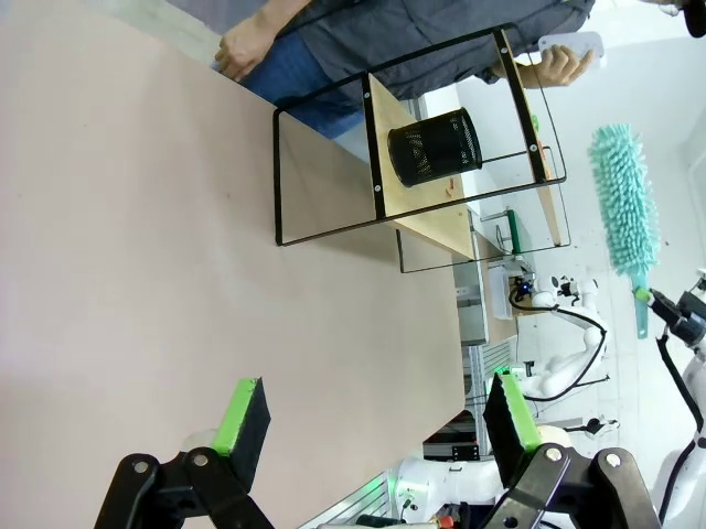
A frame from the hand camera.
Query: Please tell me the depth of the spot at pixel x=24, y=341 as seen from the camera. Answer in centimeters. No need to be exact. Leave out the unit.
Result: 23
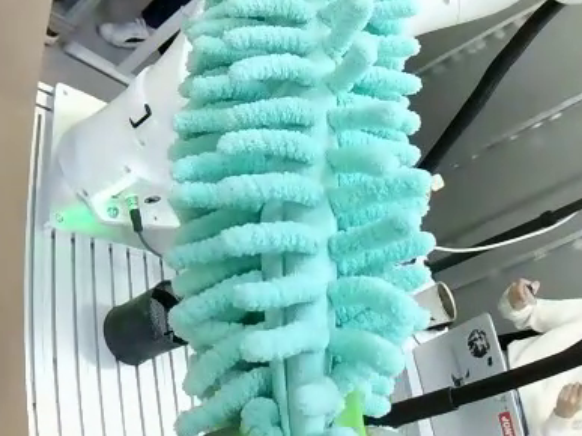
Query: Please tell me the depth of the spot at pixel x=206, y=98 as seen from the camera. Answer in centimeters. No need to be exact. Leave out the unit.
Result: 14
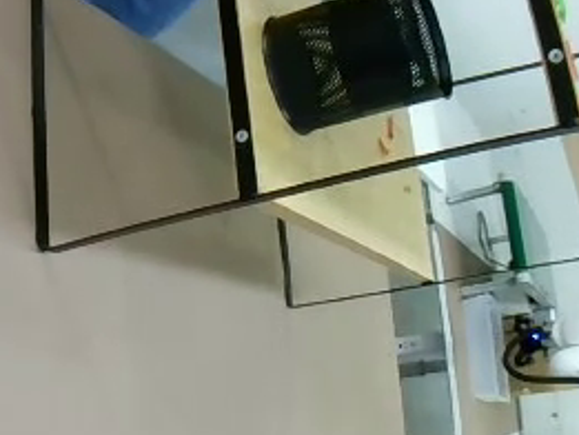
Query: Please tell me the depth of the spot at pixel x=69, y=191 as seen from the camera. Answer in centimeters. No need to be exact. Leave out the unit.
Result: 55
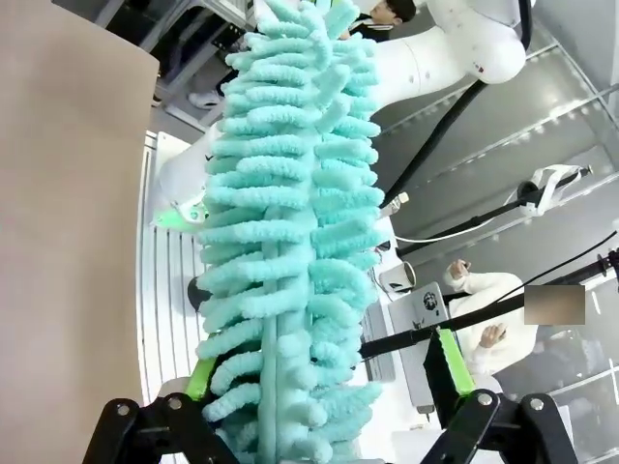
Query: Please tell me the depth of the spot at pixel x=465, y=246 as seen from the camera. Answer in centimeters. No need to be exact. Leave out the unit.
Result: 214
